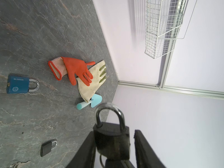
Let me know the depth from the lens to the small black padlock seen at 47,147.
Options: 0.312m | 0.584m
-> 0.312m
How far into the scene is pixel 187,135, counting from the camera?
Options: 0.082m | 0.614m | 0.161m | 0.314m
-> 0.614m
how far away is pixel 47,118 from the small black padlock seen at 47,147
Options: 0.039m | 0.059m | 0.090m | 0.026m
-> 0.090m
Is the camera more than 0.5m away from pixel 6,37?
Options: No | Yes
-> No
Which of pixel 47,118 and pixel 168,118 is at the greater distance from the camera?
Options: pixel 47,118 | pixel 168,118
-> pixel 168,118
